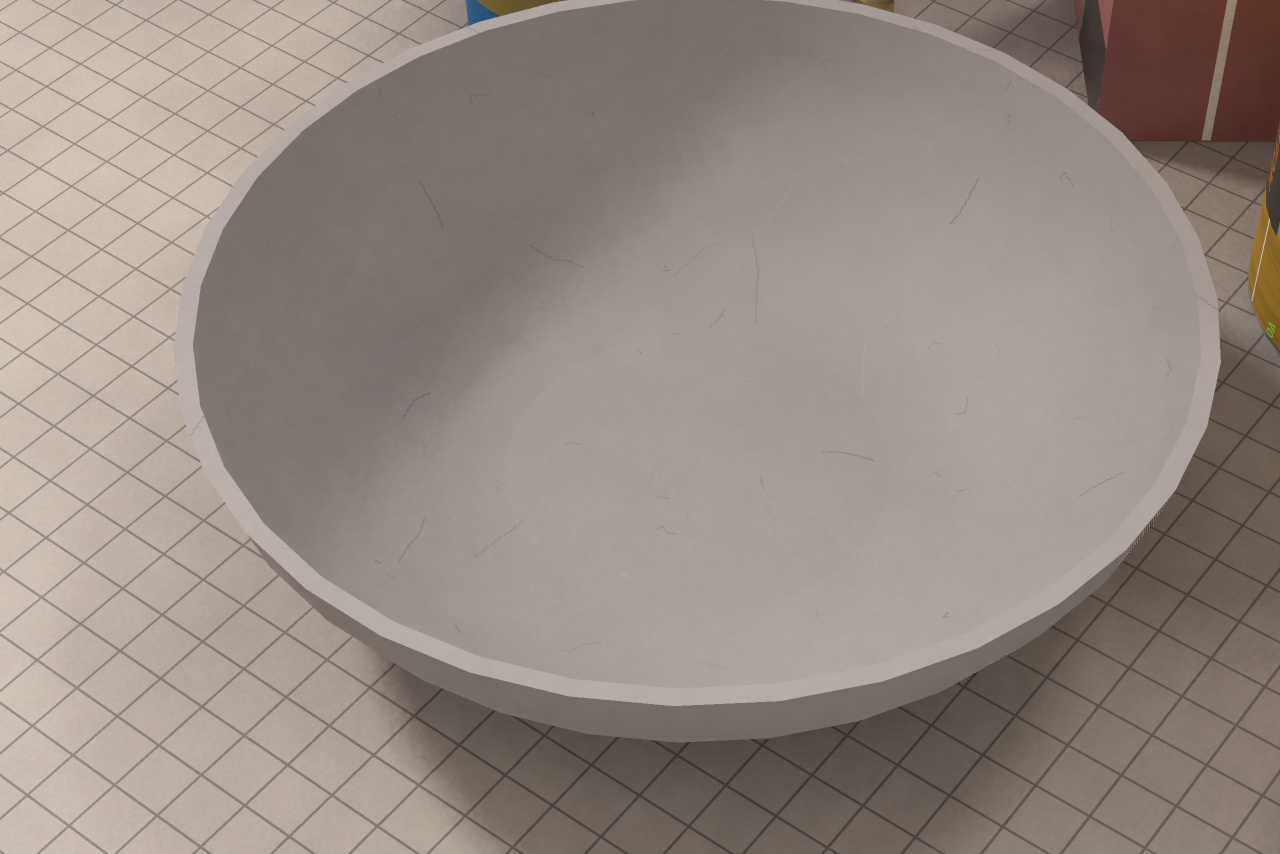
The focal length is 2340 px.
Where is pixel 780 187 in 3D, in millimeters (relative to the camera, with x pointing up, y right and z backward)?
(44, 26, -433)

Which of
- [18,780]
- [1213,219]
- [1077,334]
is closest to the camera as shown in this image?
[18,780]

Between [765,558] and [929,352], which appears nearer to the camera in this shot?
[765,558]

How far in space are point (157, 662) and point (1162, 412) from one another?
0.542 ft

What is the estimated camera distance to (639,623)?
37.6 centimetres

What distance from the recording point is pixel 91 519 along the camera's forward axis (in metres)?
0.401

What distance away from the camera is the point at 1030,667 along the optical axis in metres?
0.373

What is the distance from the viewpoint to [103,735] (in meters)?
0.369

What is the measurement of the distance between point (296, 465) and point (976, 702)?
0.115 metres

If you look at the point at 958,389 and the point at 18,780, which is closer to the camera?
the point at 18,780

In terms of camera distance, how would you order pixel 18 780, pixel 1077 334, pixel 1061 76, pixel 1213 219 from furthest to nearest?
pixel 1061 76 > pixel 1213 219 > pixel 1077 334 > pixel 18 780

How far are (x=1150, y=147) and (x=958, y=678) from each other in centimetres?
17.2

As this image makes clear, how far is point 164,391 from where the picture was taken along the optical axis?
422 mm

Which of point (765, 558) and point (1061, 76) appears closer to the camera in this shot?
point (765, 558)

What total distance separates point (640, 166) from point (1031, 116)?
0.073m

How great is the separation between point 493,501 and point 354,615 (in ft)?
0.235

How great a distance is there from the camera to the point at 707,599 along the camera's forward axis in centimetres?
37.9

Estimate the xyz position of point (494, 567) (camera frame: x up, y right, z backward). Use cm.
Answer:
(-2.3, -2.4, -38.5)

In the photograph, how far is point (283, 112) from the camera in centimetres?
47.8

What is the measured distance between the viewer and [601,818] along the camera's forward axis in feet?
1.166

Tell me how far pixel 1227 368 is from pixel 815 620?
98mm

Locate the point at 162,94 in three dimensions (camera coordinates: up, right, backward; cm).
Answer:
(6.8, -9.8, -48.3)

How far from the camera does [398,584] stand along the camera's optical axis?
372mm
